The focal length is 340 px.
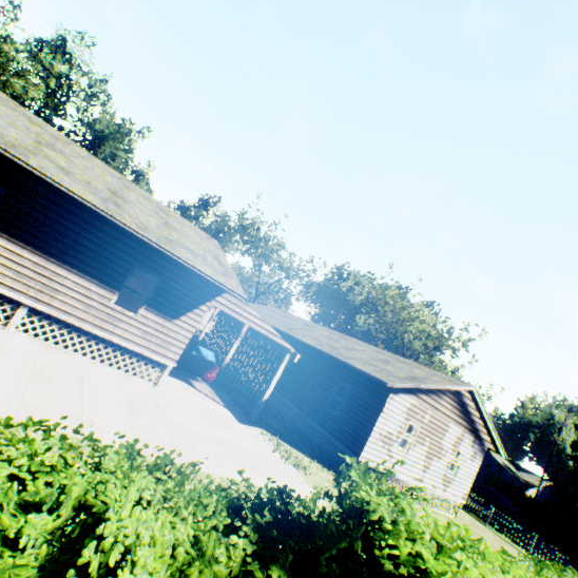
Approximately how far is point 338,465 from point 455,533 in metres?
14.3

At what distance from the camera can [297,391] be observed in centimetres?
1956

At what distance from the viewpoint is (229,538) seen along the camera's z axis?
2.53m

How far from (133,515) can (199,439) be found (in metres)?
8.75

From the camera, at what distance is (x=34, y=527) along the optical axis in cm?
184

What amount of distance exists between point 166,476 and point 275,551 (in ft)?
3.64

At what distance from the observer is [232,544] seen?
2807mm

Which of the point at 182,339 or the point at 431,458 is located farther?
the point at 431,458

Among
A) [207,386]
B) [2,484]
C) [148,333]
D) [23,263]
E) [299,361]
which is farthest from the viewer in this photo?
[299,361]

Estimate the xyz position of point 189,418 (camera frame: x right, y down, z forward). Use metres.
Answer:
(-3.39, 4.38, 11.38)

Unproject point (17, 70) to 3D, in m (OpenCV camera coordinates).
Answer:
(-32.86, -26.43, 38.98)

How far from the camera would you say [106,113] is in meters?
71.1

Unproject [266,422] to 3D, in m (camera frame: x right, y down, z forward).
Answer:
(-1.13, 6.52, 16.56)

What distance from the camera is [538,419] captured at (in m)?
75.3

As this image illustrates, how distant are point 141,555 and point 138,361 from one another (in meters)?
13.9

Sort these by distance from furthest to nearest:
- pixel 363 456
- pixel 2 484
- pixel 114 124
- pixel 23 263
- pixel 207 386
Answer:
pixel 114 124 → pixel 207 386 → pixel 363 456 → pixel 23 263 → pixel 2 484

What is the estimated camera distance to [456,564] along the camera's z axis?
220 centimetres

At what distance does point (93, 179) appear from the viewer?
37.2 feet

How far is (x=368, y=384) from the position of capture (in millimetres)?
16433

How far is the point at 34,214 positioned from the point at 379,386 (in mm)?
14926

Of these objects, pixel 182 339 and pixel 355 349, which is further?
pixel 355 349

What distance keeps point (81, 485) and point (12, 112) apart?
47.7 feet

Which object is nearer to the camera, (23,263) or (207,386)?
(23,263)
